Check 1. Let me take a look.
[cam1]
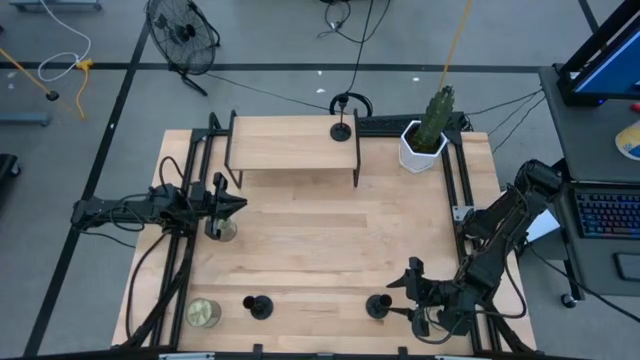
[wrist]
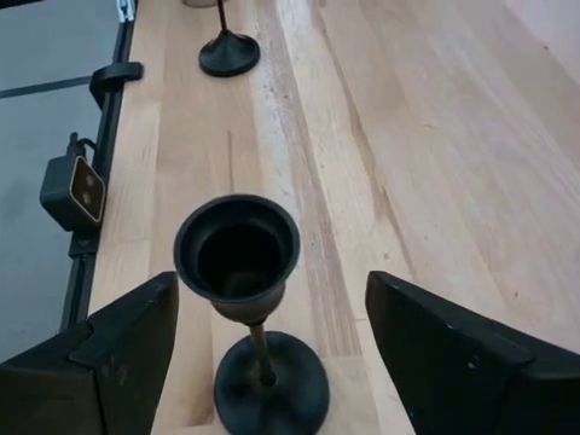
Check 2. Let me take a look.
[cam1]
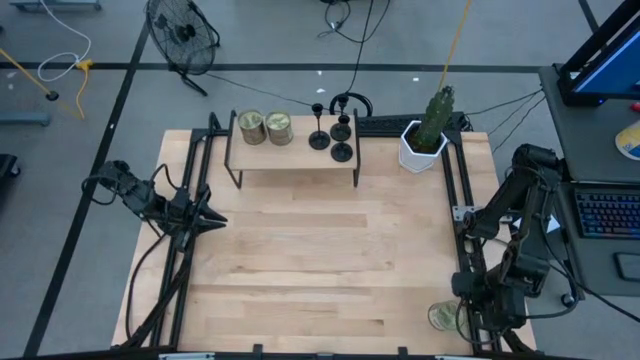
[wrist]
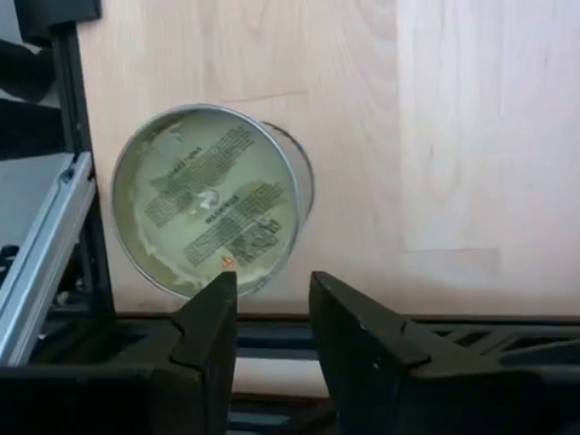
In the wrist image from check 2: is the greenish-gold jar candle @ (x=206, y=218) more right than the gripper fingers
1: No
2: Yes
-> 1
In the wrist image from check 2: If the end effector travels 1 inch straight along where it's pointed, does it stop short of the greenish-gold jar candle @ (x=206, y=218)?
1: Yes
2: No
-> 1
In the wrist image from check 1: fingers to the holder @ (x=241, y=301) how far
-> 0.6 inches
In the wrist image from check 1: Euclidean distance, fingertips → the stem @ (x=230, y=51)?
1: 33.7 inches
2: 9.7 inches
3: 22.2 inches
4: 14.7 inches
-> 4
